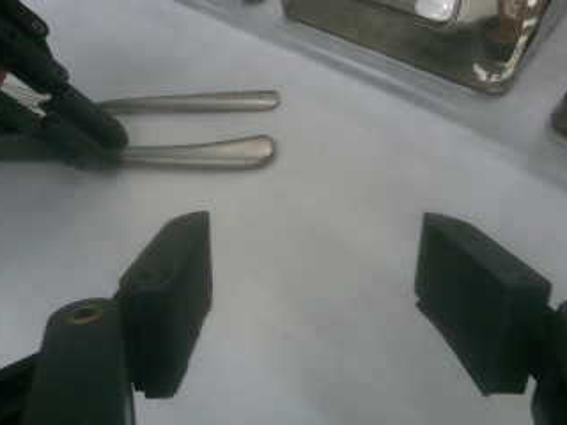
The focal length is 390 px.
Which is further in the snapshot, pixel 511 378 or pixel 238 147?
pixel 238 147

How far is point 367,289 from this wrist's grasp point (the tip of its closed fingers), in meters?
0.066

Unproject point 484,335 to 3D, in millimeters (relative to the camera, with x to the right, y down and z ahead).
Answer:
(39, 24, 74)

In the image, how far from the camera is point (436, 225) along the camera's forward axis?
0.092 metres

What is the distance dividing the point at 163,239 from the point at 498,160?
166 millimetres

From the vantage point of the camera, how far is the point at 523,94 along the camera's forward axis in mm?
199

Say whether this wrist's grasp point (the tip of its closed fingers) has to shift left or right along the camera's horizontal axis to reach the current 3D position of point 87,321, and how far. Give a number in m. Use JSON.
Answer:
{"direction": "left", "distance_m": 0.040}

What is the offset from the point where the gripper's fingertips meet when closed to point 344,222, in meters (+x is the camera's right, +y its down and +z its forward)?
(0.021, -0.002, 0.069)

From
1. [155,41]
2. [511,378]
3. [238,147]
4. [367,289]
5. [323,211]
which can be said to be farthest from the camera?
[155,41]

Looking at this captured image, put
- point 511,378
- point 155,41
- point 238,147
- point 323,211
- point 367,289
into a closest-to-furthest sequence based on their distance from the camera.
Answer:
point 511,378
point 367,289
point 323,211
point 238,147
point 155,41

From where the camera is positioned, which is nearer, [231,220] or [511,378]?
[511,378]

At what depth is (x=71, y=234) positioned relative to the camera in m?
0.202

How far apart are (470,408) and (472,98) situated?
5.87 inches

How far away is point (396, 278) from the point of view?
16.6 centimetres

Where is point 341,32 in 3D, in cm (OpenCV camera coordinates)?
(3.5, -10.9, 23.2)

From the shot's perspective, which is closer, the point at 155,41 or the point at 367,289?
the point at 367,289

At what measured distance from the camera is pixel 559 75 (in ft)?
0.658

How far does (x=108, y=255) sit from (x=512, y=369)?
0.178 m

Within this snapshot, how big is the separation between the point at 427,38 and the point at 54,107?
195 mm

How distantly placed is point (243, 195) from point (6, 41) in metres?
0.129

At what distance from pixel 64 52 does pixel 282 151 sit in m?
0.195

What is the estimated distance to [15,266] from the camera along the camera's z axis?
19.9 cm

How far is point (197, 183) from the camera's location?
20.5 cm

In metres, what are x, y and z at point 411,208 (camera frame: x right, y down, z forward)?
(0.060, -0.002, 0.180)

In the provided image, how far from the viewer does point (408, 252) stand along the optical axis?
0.558 ft

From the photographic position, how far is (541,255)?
161 millimetres

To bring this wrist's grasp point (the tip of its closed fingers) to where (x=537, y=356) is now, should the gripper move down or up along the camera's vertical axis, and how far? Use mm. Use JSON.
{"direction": "down", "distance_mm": 19}
